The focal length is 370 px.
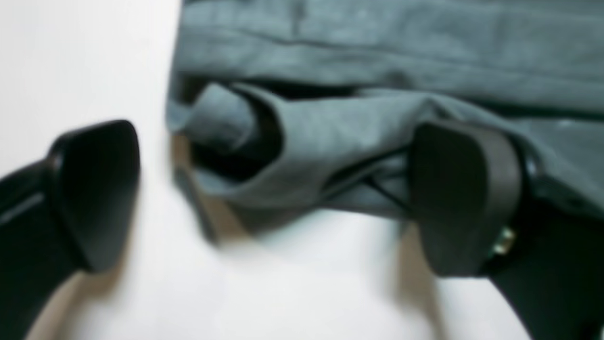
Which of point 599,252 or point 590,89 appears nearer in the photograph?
point 599,252

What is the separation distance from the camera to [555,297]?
0.065m

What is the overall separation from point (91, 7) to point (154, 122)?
53mm

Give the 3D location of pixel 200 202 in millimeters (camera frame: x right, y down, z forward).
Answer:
(-37, 12, 132)

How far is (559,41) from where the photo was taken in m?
0.114

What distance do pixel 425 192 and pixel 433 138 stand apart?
13 millimetres

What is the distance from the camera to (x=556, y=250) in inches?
2.52

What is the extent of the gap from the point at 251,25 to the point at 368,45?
36 millimetres

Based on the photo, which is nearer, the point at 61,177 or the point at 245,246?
the point at 61,177

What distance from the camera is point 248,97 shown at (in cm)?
10.0

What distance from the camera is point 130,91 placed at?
135mm

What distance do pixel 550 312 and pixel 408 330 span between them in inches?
2.77

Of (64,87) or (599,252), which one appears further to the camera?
(64,87)

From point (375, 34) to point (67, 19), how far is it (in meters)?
0.118

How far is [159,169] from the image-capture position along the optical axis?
5.26 inches

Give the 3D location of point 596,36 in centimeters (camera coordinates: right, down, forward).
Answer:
(8.8, -4.0, 11.4)

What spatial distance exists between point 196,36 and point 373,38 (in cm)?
5.3

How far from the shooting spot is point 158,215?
13.3 centimetres

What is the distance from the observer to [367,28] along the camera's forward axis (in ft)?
0.369

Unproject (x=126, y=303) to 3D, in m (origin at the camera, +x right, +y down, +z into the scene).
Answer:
(-0.065, 0.049, 0.132)

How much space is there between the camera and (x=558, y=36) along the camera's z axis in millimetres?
114
